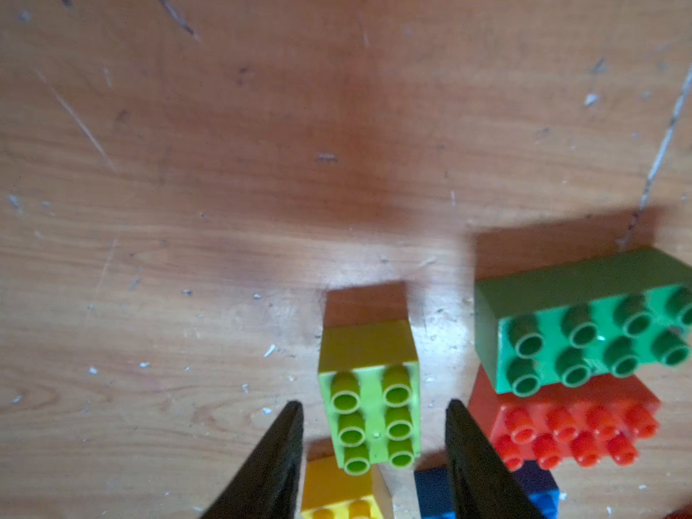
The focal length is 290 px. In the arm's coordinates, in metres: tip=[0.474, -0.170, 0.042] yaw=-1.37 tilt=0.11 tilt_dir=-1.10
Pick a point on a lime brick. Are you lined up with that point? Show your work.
Lime brick: at (370, 395)
Going straight down, the gripper lands at: (373, 413)
Offset right in the picture ≈ -0.001 m
Offset up in the picture ≈ 0.008 m
Picture right, in the arm's axes = (cos(yaw), sin(yaw)) = (cos(-1.37), sin(-1.37)) = (0.199, -0.980)
Picture up, in the arm's axes = (-sin(yaw), cos(yaw)) = (0.980, 0.199)
Move = offset right × picture right + offset up × picture up = -0.001 × (0.199, -0.980) + 0.008 × (0.980, 0.199) = (0.008, 0.003) m
Target = tip + move = (0.474, -0.170) + (0.008, 0.003) = (0.482, -0.167) m
Distance to move = √(0.008² + 0.003²) = 0.009 m
Lined up (within 0.02 m)? 0.009 < 0.02, so yes
